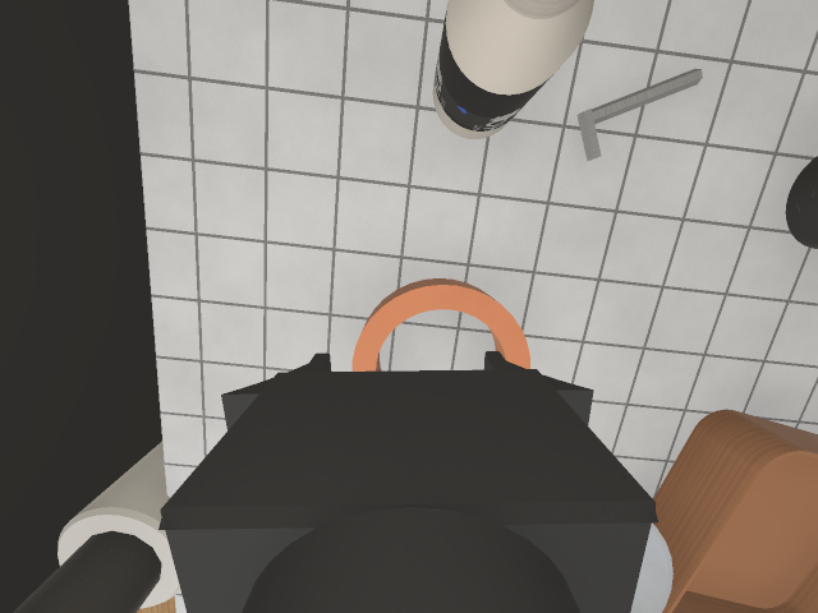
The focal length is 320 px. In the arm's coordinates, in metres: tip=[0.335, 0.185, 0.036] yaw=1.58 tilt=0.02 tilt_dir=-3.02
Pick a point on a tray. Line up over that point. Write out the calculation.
Tray: pixel (763, 530)
Spot straight below the gripper: (407, 328)
Error right in the image ≈ 0.266 m
Error up in the image ≈ -0.160 m
Image right, in the arm's axes = (cos(yaw), sin(yaw)) = (cos(1.58), sin(1.58)) = (-0.009, 1.000)
Image up, in the arm's axes = (-sin(yaw), cos(yaw)) = (-1.000, -0.009)
Move = error right * image right + error up * image up = 0.266 * (-0.009, 1.000) + (-0.160) * (-1.000, -0.009) = (0.158, 0.267) m
New position = tip + move = (0.335, 0.185) + (0.158, 0.267) = (0.493, 0.452) m
Distance to move = sqrt(0.158^2 + 0.267^2) = 0.310 m
Already lined up (within 0.02 m)? 0.310 >= 0.02, so no
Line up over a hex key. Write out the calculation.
Hex key: pixel (628, 105)
Spot straight below the gripper: (407, 328)
Error right in the image ≈ 0.117 m
Error up in the image ≈ 0.125 m
Image right, in the arm's axes = (cos(yaw), sin(yaw)) = (cos(1.58), sin(1.58)) = (-0.009, 1.000)
Image up, in the arm's axes = (-sin(yaw), cos(yaw)) = (-1.000, -0.009)
Move = error right * image right + error up * image up = 0.117 * (-0.009, 1.000) + 0.125 * (-1.000, -0.009) = (-0.126, 0.116) m
New position = tip + move = (0.335, 0.185) + (-0.126, 0.116) = (0.209, 0.301) m
Distance to move = sqrt((-0.126)^2 + 0.116^2) = 0.171 m
Already lined up (within 0.02 m)? 0.171 >= 0.02, so no
